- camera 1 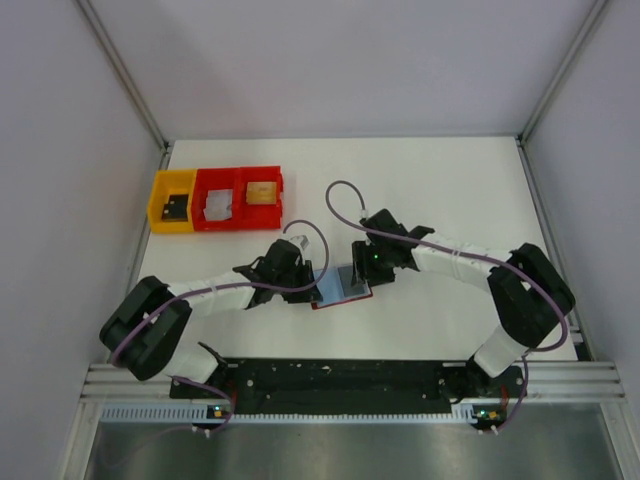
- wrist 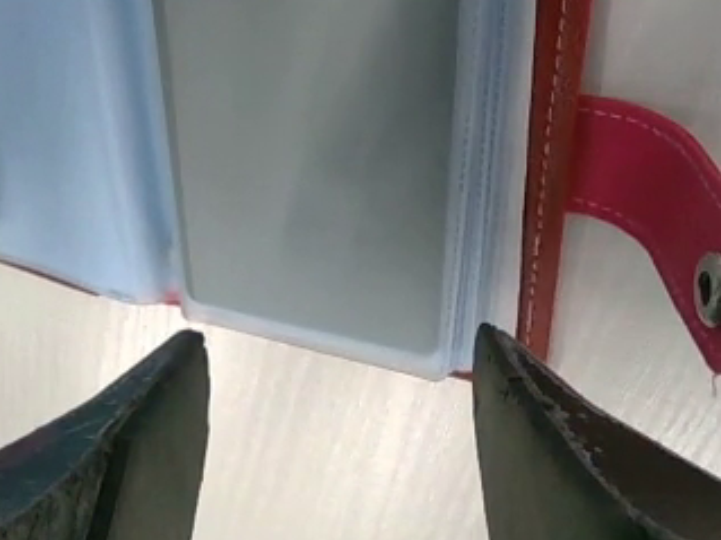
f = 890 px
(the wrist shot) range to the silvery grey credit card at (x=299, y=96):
15.4 cm
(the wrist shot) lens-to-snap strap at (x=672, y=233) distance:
13.5 cm
